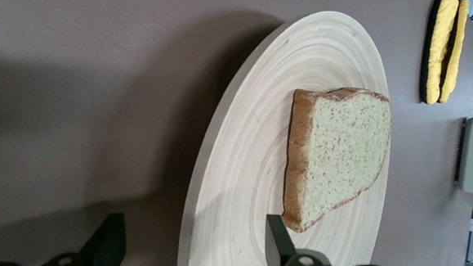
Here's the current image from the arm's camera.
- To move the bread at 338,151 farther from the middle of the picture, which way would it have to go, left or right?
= right
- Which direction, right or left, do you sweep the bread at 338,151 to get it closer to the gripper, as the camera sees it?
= left
